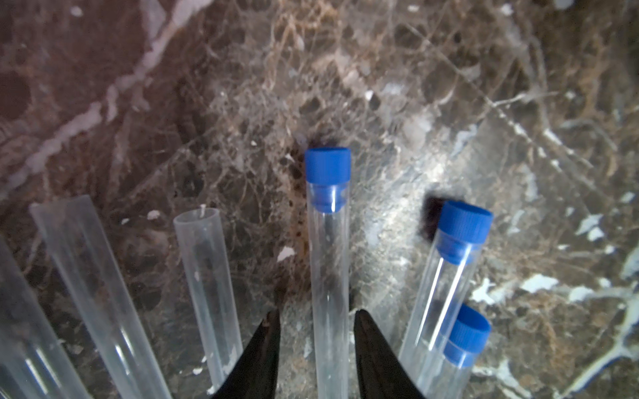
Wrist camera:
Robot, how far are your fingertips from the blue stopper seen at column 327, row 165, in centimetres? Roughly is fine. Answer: 6 cm.
